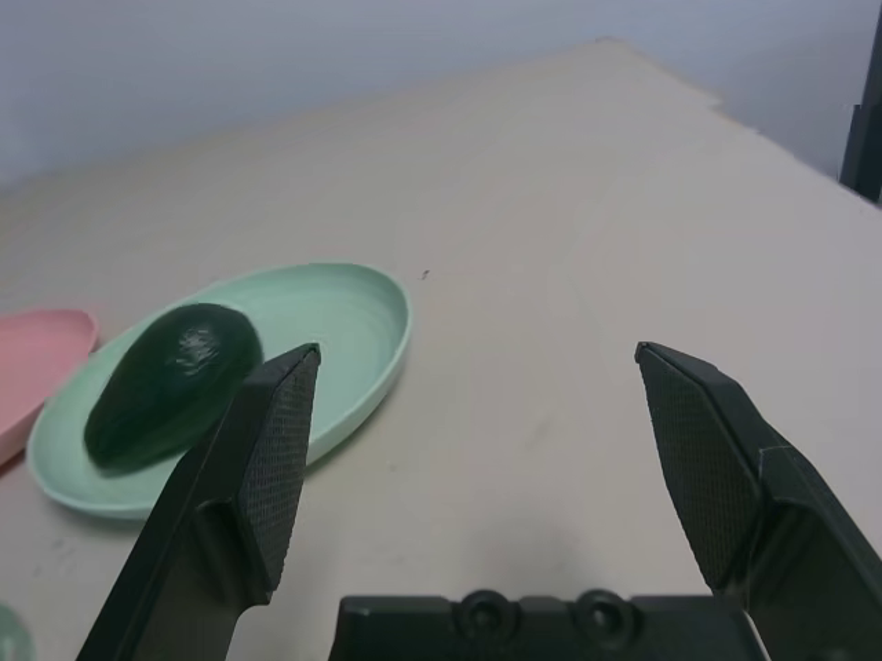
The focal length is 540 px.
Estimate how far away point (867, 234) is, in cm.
28.1
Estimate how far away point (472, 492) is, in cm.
20.2
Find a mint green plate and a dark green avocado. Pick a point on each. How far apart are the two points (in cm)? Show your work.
Mint green plate: at (350, 309), depth ~ 31.8 cm
Dark green avocado: at (175, 379), depth ~ 24.0 cm
Difference in the image plane ~ 7.5 cm
Depth difference = 31.8 - 24.0 = 7.8 cm
Distance = sqrt(difference in the image plane**2 + depth difference**2) = sqrt(7.5**2 + 7.8**2) = 10.8 cm
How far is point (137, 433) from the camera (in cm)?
23.6
